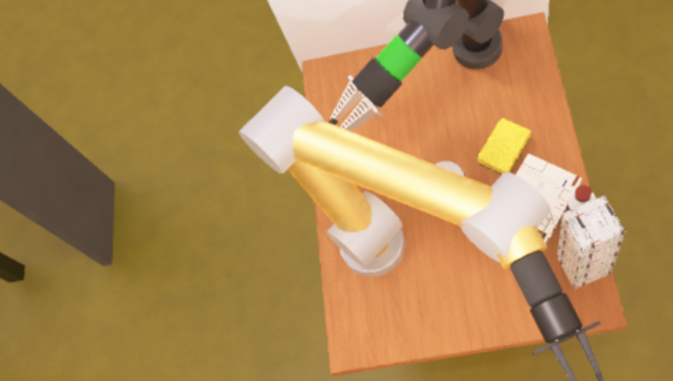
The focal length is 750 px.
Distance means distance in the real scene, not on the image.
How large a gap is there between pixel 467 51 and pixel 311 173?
54.1 centimetres

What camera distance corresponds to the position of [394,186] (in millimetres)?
1175

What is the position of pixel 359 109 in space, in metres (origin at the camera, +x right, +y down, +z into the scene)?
(0.044, -0.151, 1.401)

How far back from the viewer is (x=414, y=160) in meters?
1.18

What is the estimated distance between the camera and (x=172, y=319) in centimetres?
231.8

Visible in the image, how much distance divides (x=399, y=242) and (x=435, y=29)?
0.41m

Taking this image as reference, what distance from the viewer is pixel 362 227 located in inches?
53.85

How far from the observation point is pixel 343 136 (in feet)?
3.94

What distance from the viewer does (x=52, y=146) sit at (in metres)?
2.23

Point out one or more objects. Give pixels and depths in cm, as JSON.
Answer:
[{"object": "box", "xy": [589, 241], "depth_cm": 119.1}, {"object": "sponge", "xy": [504, 146], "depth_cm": 150.3}]

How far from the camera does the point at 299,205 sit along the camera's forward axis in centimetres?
238.3

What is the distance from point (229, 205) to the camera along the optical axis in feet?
8.01

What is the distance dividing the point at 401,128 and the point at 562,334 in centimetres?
65.6

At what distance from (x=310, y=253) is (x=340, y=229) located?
941 mm

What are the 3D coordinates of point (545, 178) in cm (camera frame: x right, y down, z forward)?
(41.3, -2.5, 146.4)
